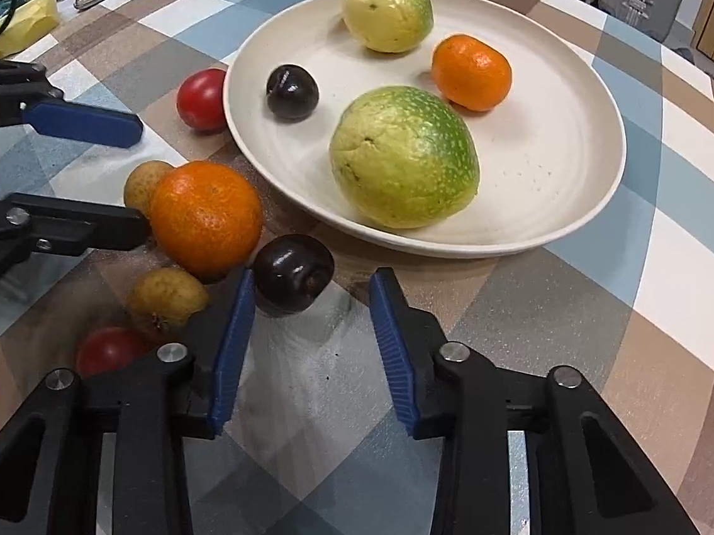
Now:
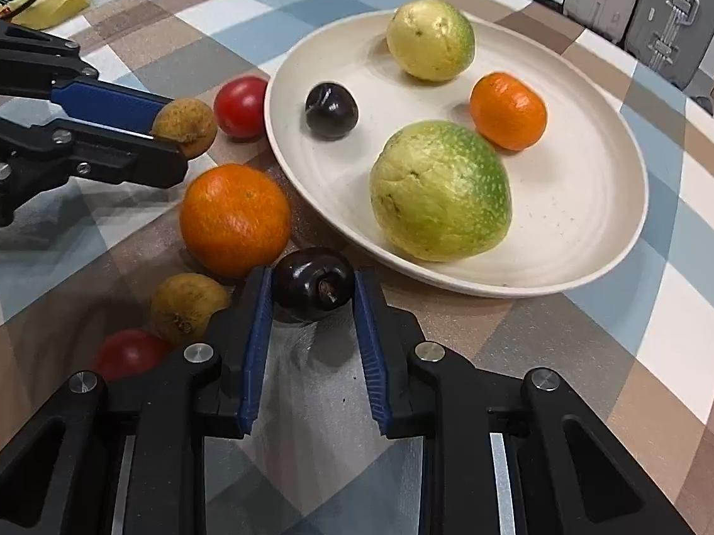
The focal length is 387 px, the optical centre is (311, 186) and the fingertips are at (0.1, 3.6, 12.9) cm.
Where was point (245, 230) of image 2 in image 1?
[214, 225]
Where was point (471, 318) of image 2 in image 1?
[452, 282]
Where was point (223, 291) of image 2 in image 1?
[197, 286]
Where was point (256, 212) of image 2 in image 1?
[223, 205]
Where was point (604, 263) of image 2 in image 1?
[585, 212]
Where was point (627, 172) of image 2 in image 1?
[603, 122]
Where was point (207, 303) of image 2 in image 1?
[182, 300]
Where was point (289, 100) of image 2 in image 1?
[249, 87]
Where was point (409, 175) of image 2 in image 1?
[364, 142]
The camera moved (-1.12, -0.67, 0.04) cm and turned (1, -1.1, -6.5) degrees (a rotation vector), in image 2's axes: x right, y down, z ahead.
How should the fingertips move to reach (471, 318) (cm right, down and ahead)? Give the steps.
Same point in image 1: (452, 282)
Lens distortion: too large to triangulate
Estimated depth: about 14.2 cm
Right of the camera: about 6.6 cm
Down from the camera: about 5.4 cm
Offset = (right, down, depth) - fingertips = (6.6, 5.4, 14.2) - (0.1, 3.6, 12.9) = (6.5, 1.8, 1.3) cm
Between the fingers? no
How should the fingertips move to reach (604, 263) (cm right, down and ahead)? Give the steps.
Same point in image 1: (585, 212)
Lens distortion: too large to triangulate
Estimated depth: about 12.2 cm
Right of the camera: about 12.0 cm
Down from the camera: about 3.2 cm
Offset = (right, down, depth) - fingertips = (12.0, 3.2, 12.2) - (0.1, 3.6, 12.9) = (11.9, -0.4, -0.7) cm
Between the fingers? no
